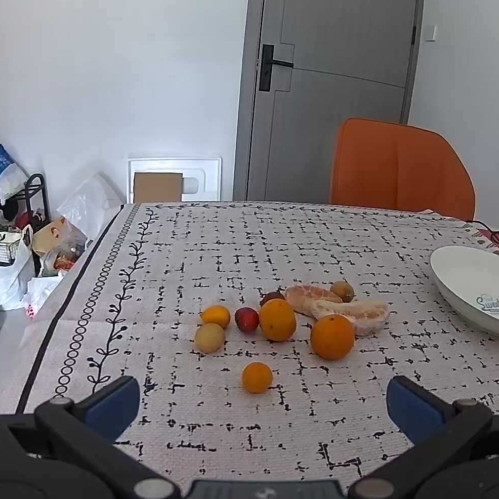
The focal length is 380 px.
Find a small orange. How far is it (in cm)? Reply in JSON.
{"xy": [256, 377], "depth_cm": 29.2}
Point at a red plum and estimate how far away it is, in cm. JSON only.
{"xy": [247, 319], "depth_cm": 35.3}
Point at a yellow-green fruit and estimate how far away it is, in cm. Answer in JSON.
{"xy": [209, 337], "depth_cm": 32.8}
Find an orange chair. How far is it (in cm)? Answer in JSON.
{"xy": [401, 170], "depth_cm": 96.8}
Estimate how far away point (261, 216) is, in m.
0.619
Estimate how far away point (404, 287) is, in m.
0.465
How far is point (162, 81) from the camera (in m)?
1.531
